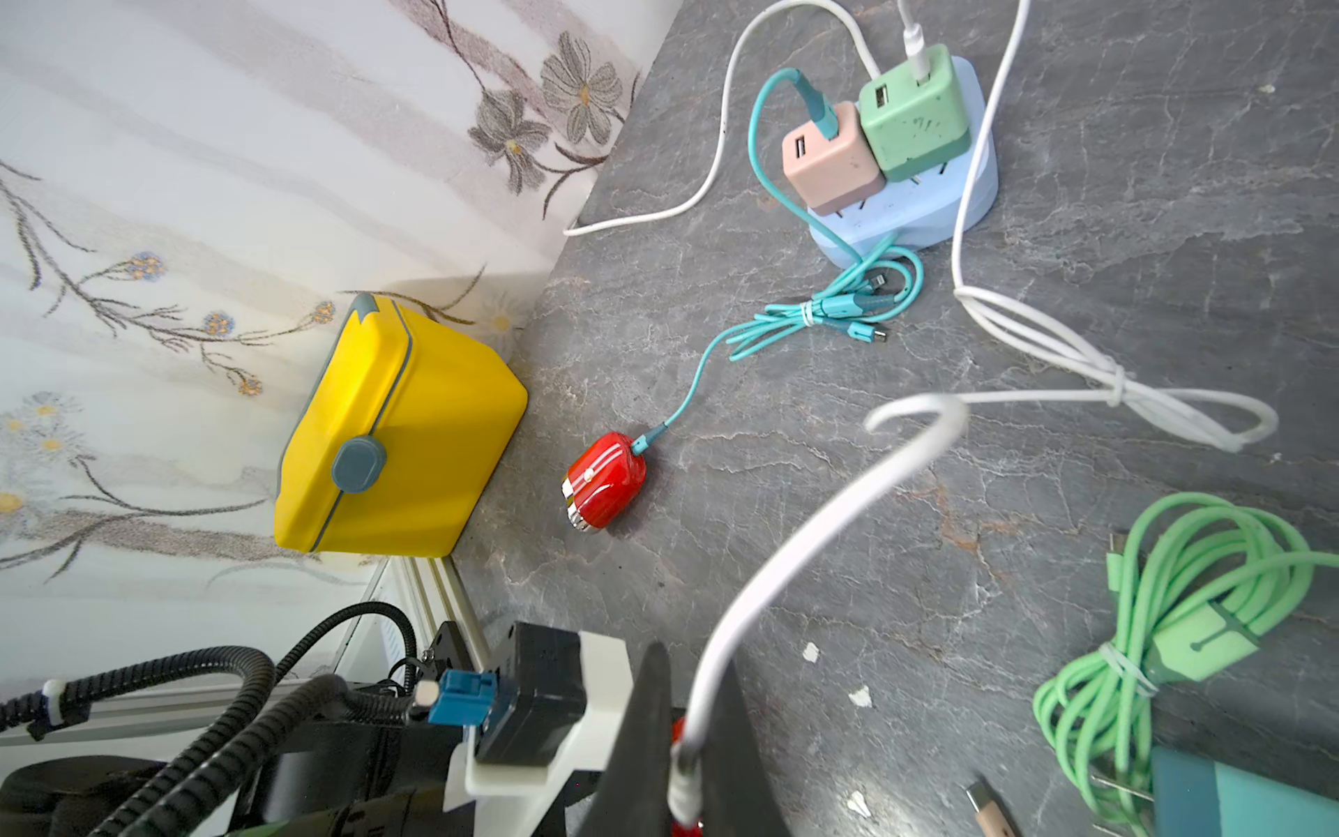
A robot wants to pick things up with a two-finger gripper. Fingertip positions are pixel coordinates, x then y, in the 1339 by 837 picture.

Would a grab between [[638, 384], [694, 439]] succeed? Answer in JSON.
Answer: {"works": false, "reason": "slips"}

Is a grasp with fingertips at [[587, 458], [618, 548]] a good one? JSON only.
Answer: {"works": true}

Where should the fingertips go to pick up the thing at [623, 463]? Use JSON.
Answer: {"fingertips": [[615, 542], [633, 428]]}

